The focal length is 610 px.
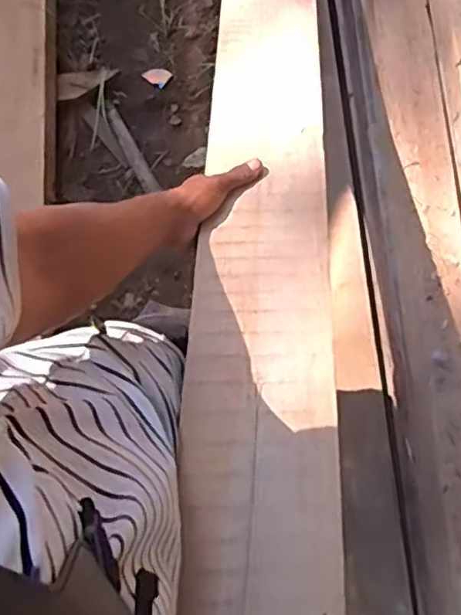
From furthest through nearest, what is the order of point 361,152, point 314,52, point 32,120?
point 32,120
point 361,152
point 314,52

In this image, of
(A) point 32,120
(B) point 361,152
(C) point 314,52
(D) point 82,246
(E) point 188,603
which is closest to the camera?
(D) point 82,246

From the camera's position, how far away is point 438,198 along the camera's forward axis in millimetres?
955

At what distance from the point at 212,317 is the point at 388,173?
558 millimetres

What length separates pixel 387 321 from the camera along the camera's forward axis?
1104 millimetres

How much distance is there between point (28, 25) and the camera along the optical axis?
1289 millimetres

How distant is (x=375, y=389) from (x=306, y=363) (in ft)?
1.971

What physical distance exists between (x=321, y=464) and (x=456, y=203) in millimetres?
571

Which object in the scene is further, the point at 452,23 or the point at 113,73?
the point at 113,73

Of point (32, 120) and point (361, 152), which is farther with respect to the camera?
point (32, 120)

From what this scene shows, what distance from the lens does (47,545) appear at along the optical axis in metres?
0.249

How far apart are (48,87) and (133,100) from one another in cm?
18.2

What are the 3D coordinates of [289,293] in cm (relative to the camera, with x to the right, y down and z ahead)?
(6.3, -1.7, 64.0)

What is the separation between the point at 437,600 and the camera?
1.040m

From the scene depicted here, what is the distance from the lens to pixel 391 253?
1044 mm

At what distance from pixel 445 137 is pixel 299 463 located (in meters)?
0.625

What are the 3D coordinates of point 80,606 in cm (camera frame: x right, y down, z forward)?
(-5.2, 10.3, 24.7)

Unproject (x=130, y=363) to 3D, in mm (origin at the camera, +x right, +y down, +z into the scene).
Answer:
(-86, 45, 564)

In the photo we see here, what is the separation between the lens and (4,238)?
0.335 m

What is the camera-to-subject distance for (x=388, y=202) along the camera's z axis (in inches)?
41.26

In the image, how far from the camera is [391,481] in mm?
1184

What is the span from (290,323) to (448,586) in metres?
0.603

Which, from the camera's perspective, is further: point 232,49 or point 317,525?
point 232,49
